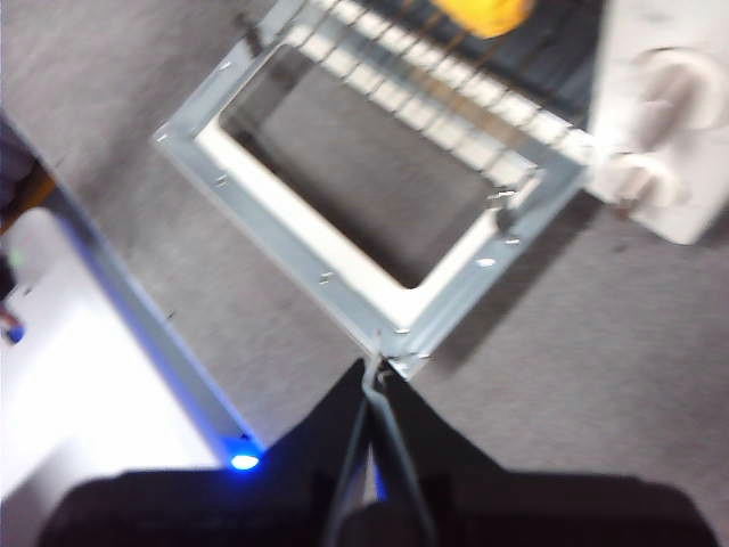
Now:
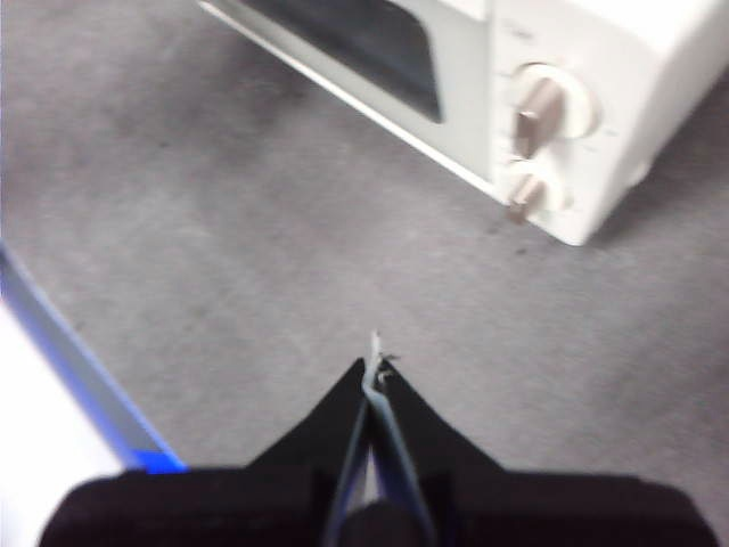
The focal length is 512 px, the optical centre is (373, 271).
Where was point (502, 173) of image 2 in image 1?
[608, 167]
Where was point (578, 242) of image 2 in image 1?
[687, 240]
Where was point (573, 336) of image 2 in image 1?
[677, 341]
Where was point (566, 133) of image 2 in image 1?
[691, 124]
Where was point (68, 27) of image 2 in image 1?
[157, 28]
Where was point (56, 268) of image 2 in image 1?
[150, 260]
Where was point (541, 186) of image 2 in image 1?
[654, 180]
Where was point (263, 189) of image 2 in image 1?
[345, 184]
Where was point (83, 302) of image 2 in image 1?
[175, 293]
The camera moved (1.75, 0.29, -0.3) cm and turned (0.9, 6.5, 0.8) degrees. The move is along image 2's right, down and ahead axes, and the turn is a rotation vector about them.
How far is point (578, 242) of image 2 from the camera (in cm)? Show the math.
In image 1: (687, 240)
Lens distortion: small
Corrected for the turn = (687, 240) rotated by (-0.9, -6.5, -0.8) degrees = (611, 246)
Shift in x = 611 - 578 = 33 px
Pixels from centre = 611 - 373 = 238 px
Depth = (focal length * move right - pixels from centre * move ahead) / shift = (512 * 1.75 - 238 * (-0.3)) / 33 = (896 - (-71.4)) / 33 = 967.4 / 33 = 29.3 cm
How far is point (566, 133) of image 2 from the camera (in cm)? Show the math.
In image 1: (691, 124)
Lens distortion: small
Corrected for the turn = (691, 124) rotated by (-0.9, -6.5, -0.8) degrees = (613, 137)
Shift in x = 613 - 566 = 47 px
Pixels from centre = 613 - 373 = 240 px
Depth = (focal length * move right - pixels from centre * move ahead) / shift = (512 * 1.75 - 240 * (-0.3)) / 47 = (896 - (-72)) / 47 = 968 / 47 = 20.6 cm
